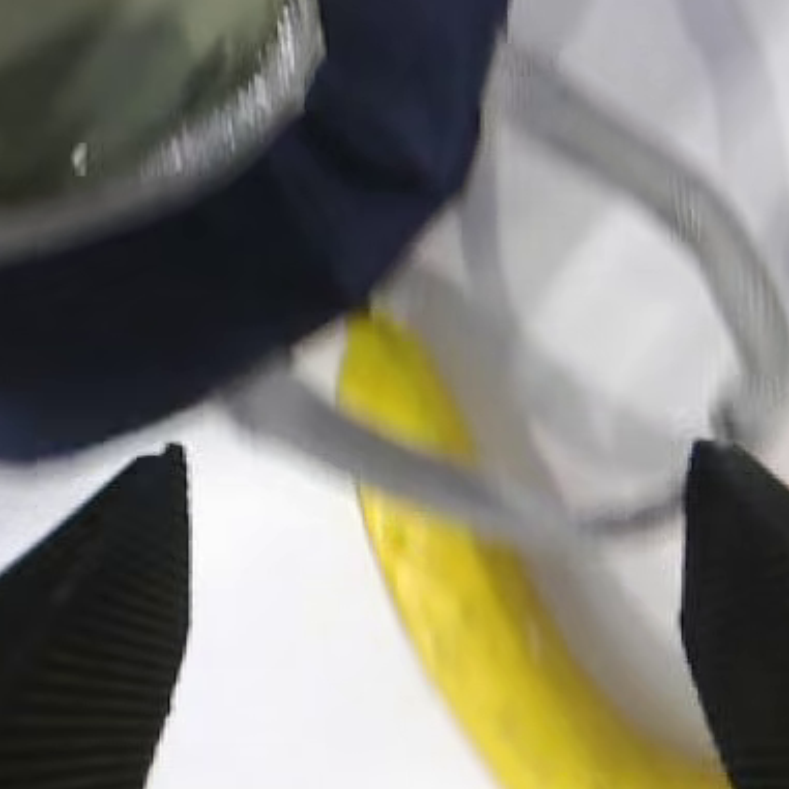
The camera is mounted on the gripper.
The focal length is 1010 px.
1. Tell me the gap between the fingertips and the banana near (580, 771).
The Euclidean distance from the gripper fingertips to the banana near (580, 771) is 6.8 inches.
